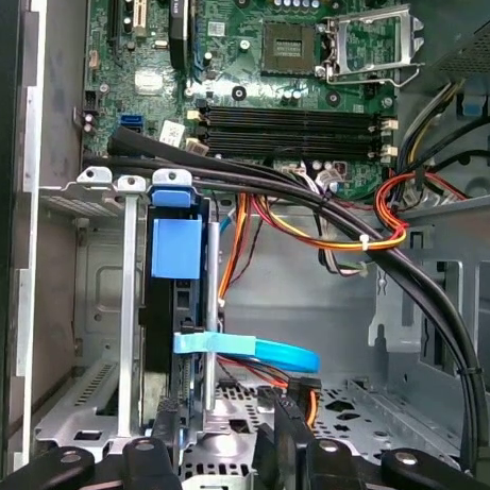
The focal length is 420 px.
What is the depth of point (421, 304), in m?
0.232
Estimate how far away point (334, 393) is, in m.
0.325
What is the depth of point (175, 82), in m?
0.328
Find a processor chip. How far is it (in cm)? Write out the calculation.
Position in the image: (289, 45)
Edge pixels: (262, 48), (315, 50)
Size in the image = √((315 − 262)² + (50 − 48)²) = 53 px
True size ≈ 4.2 cm
Distance from the camera = focal length × true size / size in the image = 420 × 4.2 / 53 = 33.3 cm
